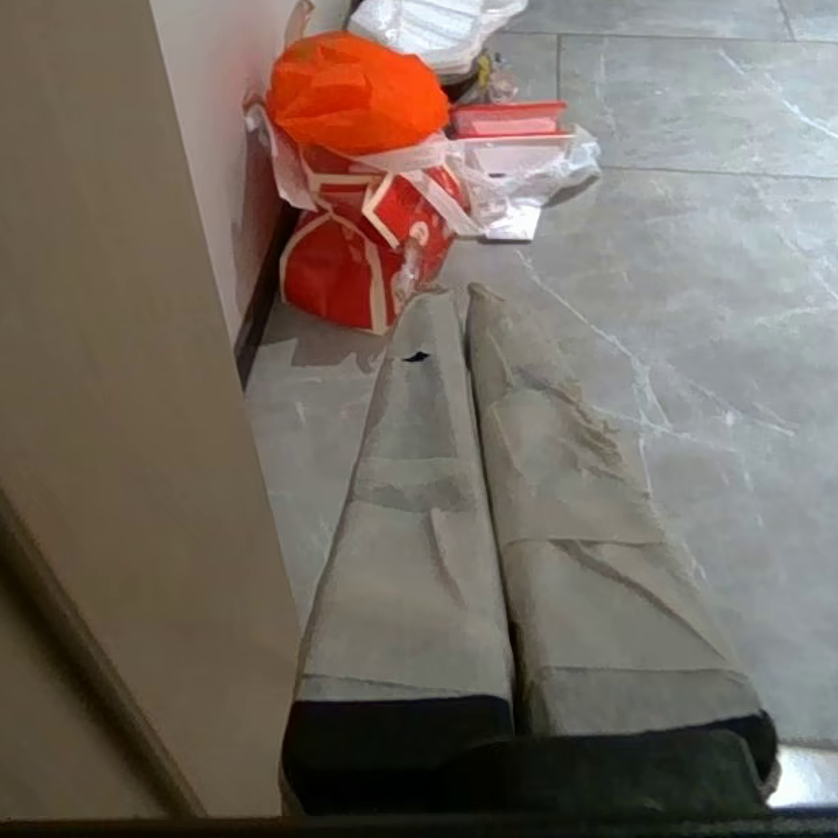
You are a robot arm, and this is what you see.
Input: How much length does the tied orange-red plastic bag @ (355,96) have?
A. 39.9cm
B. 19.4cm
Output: B
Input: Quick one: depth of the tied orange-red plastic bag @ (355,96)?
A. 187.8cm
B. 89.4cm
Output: B
